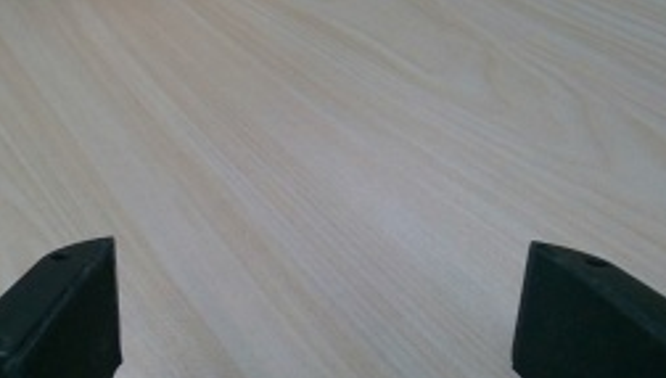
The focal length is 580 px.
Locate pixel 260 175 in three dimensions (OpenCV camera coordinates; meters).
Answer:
(-0.025, -0.004, 0.196)

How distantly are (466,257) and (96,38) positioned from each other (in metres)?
0.197

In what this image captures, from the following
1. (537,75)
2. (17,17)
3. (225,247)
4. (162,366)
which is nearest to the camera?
(162,366)

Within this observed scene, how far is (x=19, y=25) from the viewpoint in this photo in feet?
0.907

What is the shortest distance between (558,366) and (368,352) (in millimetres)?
65

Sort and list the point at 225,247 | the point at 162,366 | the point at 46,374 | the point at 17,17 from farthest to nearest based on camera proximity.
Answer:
1. the point at 17,17
2. the point at 225,247
3. the point at 162,366
4. the point at 46,374

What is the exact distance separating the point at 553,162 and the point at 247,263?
0.102 meters

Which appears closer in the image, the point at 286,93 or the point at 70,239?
the point at 70,239

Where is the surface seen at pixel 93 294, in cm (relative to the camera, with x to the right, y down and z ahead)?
(-3.6, 1.6, 8.2)

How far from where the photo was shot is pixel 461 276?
0.542ft

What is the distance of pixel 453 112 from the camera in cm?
21.2

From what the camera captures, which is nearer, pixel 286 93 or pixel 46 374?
pixel 46 374

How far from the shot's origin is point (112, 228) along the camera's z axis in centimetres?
18.3

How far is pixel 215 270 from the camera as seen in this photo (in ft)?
0.557

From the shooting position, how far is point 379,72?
0.230 m

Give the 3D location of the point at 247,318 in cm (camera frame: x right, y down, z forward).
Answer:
(-2.4, 3.7, 15.9)

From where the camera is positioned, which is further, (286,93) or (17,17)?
(17,17)

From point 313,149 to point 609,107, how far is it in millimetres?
101

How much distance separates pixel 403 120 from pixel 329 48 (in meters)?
0.053

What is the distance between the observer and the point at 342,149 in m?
0.203

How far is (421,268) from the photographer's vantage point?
0.550 ft

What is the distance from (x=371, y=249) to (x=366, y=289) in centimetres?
1.4

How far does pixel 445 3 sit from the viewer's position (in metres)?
0.260
